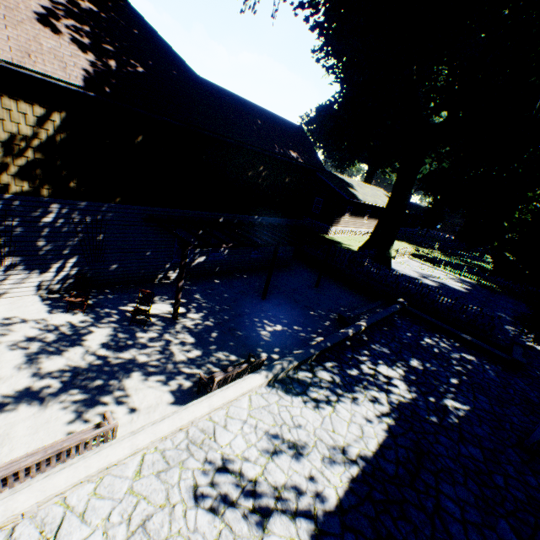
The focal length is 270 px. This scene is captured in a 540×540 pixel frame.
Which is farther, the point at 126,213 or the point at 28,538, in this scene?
the point at 126,213

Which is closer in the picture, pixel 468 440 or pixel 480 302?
pixel 468 440

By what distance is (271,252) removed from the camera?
58.0 ft

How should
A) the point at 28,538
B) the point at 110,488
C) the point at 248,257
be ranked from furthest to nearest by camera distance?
the point at 248,257
the point at 110,488
the point at 28,538

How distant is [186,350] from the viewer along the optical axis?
8.92m

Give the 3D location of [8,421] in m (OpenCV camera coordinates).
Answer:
(-5.45, 3.15, 5.62)

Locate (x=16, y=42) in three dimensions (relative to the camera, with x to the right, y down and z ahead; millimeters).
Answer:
(-6834, -6129, 7277)

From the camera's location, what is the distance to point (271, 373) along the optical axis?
23.0ft

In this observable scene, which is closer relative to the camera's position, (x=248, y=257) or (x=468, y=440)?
(x=468, y=440)

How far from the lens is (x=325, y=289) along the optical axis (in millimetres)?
17250

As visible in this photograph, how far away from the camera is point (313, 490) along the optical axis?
489cm

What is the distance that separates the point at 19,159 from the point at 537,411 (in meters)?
18.1

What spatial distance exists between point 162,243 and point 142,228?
1156 millimetres

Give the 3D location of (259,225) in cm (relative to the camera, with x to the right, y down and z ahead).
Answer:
(-57, -241, 1467)

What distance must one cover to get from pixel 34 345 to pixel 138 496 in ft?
19.3

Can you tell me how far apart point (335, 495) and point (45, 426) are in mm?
6048

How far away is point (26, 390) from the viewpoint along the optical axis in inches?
249

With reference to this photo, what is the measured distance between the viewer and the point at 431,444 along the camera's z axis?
656 cm

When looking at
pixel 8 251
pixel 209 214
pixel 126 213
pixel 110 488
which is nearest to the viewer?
pixel 110 488

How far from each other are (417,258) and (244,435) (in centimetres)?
2968

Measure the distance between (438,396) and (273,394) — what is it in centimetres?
539

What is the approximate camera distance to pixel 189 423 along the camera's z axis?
5340mm

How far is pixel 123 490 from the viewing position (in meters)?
4.20
